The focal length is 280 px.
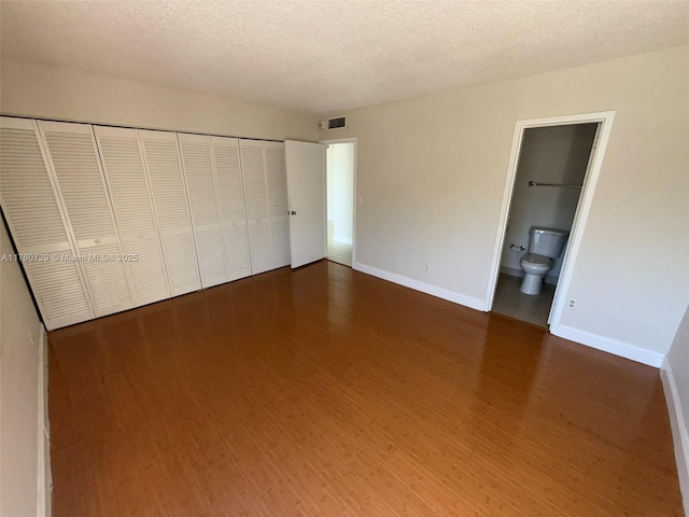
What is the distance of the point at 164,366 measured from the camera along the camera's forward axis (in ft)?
7.47

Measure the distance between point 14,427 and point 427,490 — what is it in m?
1.96

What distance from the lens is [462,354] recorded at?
246 centimetres

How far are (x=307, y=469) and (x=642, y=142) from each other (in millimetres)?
3244

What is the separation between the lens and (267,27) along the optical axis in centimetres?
166

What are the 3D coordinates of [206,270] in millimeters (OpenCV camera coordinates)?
(-1848, 165, 3684)

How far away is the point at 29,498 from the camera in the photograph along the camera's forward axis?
1.17 meters

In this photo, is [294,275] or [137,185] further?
[294,275]

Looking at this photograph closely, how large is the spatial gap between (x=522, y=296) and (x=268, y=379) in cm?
322

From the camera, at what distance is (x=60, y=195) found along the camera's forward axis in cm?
254

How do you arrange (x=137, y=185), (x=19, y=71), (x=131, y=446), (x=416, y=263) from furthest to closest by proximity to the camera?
(x=416, y=263), (x=137, y=185), (x=19, y=71), (x=131, y=446)

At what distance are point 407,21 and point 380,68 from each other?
0.76m

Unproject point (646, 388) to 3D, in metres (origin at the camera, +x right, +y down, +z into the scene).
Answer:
(2.30, 0.99, 2.10)

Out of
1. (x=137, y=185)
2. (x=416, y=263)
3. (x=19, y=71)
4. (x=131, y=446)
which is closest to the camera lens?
(x=131, y=446)

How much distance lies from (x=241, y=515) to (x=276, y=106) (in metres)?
4.11

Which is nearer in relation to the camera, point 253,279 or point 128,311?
point 128,311

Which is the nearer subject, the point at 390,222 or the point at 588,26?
the point at 588,26

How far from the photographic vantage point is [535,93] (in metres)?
2.46

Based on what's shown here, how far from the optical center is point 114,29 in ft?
5.65

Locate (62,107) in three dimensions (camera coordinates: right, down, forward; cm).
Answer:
(-247, -133, 242)

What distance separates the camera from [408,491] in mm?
1404

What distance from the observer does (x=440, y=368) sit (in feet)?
7.50

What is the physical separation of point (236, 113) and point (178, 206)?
4.51 ft
